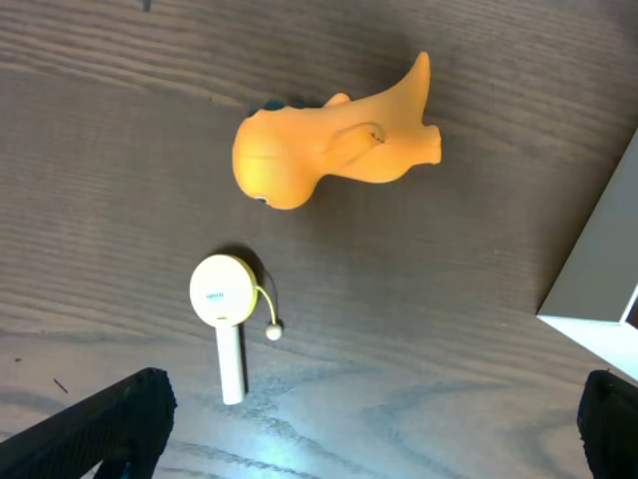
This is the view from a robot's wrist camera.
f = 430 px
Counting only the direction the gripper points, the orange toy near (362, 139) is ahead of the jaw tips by 0.19 meters.
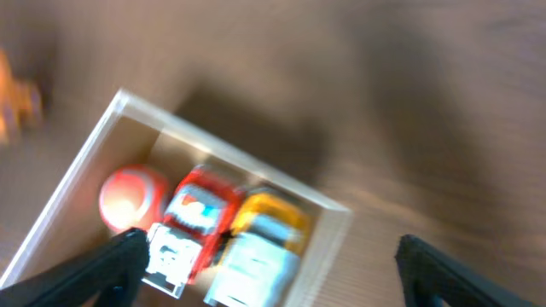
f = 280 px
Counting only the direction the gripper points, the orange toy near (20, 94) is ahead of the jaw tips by 0.19 meters.
